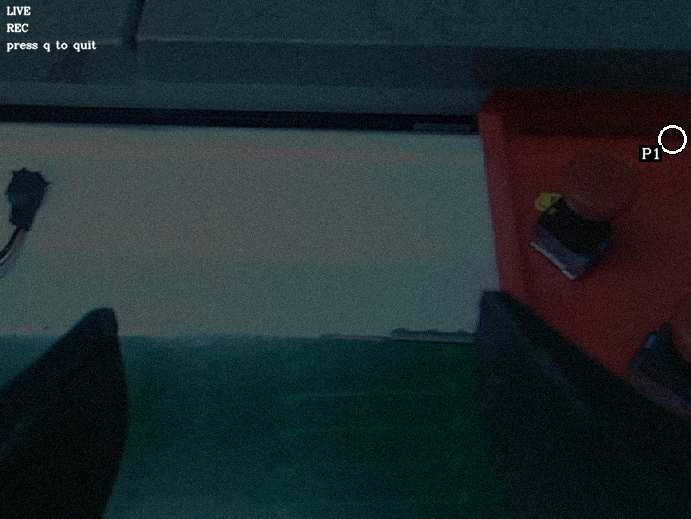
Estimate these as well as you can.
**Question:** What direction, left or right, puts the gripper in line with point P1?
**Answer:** right

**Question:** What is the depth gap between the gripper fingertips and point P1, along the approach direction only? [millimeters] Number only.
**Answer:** 346

